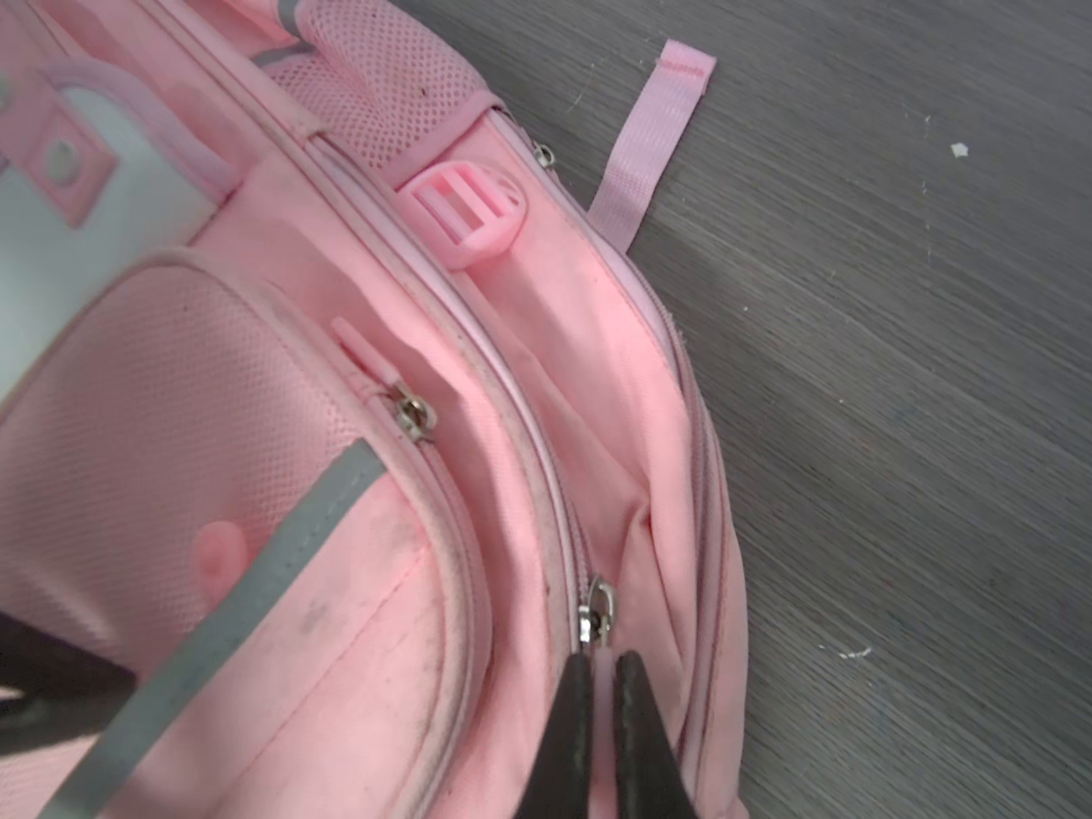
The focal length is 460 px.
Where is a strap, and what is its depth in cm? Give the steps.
Position in the image: (674, 89)
Opposite edges: (620, 132), (670, 156)
Apparent size = √((670 - 620)² + (156 - 132)²) = 55 px
Actual size ≈ 2.7 cm
Distance from the camera = focal length · actual size / apparent size = 460 · 2.7 / 55 = 22.6 cm
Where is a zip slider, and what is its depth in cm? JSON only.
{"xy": [415, 416], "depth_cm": 11.6}
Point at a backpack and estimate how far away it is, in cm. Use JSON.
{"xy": [351, 479], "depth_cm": 11.1}
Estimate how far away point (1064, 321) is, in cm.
19.3
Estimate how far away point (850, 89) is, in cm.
22.3
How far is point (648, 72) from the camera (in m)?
0.233
